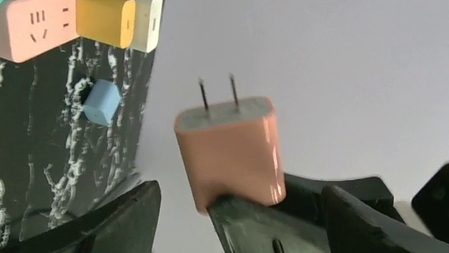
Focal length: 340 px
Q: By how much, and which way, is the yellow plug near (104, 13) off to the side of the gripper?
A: left: 0.121 m
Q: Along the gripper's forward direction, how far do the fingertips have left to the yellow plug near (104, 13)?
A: approximately 0.197 m
